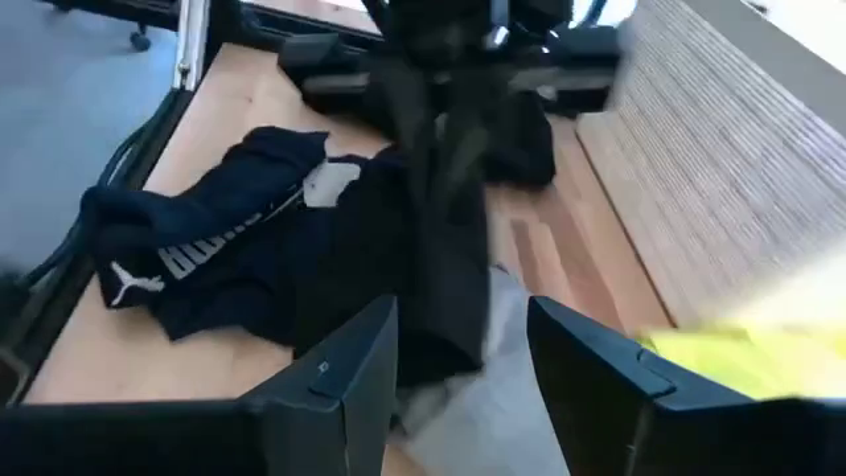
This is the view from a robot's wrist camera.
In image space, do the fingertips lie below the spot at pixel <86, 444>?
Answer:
No.
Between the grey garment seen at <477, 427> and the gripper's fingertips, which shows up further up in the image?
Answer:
The gripper's fingertips.
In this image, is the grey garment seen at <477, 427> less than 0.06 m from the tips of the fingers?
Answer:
No.
